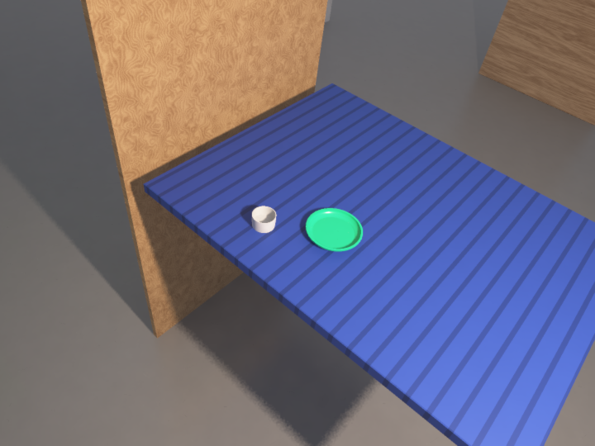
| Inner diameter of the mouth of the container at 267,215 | 5 cm |
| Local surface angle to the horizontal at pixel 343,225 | 1 deg |
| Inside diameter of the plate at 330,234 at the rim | 13 cm |
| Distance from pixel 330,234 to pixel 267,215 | 16 cm |
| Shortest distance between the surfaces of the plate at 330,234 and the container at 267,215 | 7 cm |
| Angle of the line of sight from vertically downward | 44 deg |
